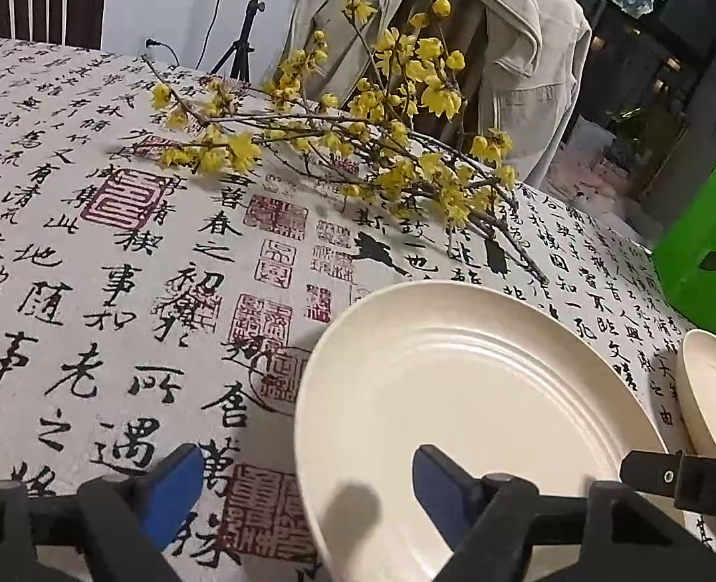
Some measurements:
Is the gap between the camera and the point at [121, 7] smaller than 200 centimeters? Yep.
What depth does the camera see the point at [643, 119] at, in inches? About 133.1 inches.
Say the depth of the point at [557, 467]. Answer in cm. Its depth is about 22.5 centimeters.
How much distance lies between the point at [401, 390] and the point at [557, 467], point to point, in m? It's about 0.093 meters.
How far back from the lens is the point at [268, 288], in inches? Roughly 9.6 inches from the viewpoint.
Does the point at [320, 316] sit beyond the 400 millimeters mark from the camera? Nope.
